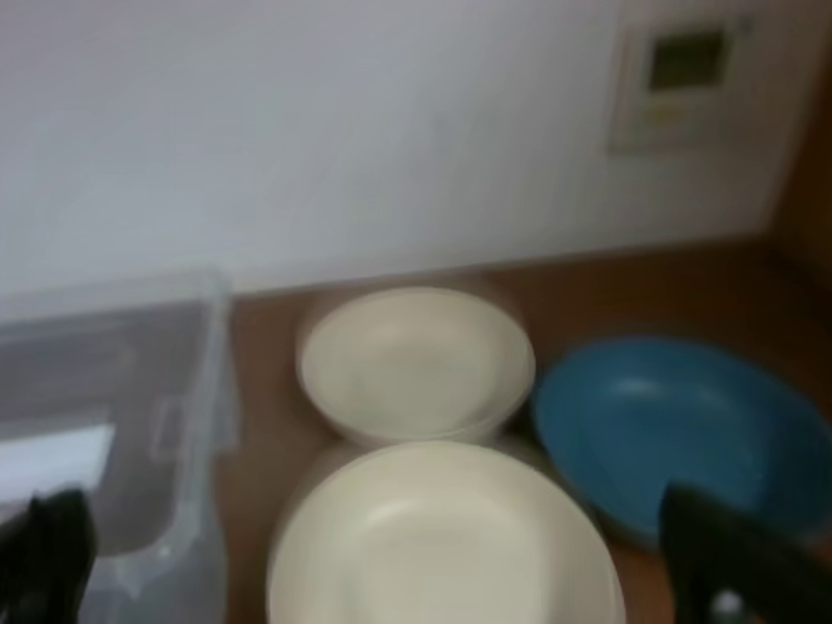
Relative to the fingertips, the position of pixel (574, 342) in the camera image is higher.
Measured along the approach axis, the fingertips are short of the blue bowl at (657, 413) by 31.2cm.
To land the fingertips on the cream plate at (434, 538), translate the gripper 4.9cm right, 23.8cm down and 22.0cm forward.
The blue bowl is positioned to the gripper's right.
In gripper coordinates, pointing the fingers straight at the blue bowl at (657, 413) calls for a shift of 24.0cm right and 19.7cm down.
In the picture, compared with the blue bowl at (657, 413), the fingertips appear lower.
